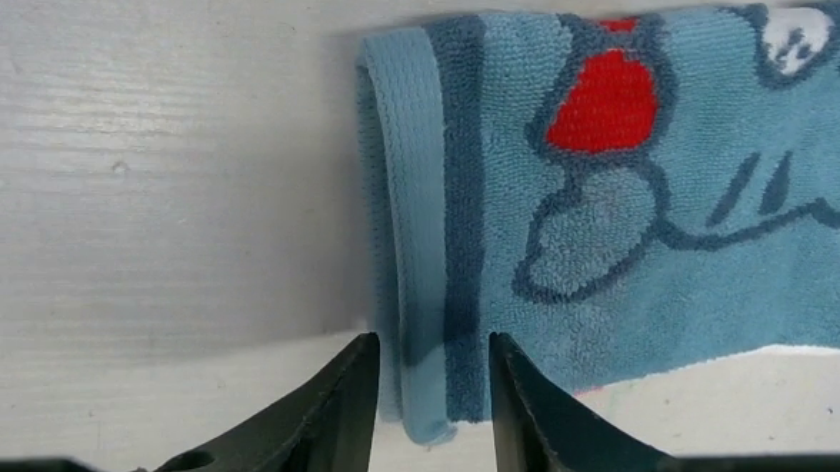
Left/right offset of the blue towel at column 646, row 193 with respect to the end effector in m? Right: 0.056 m.
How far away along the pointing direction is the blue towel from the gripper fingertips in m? 0.029 m.
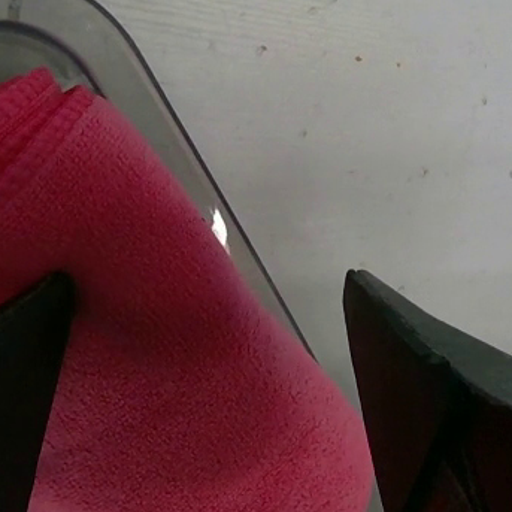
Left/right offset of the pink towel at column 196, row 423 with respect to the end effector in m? Left: 0.004 m.
